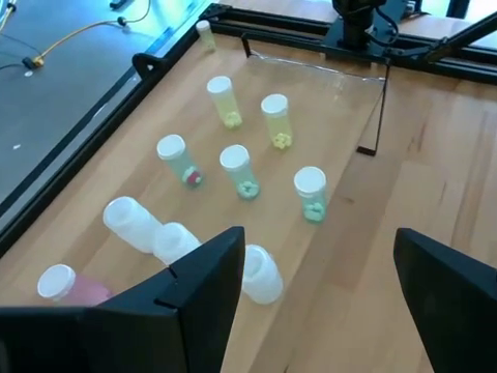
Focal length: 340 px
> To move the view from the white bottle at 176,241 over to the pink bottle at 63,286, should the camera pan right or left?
left
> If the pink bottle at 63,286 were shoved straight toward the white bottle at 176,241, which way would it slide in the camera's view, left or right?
right
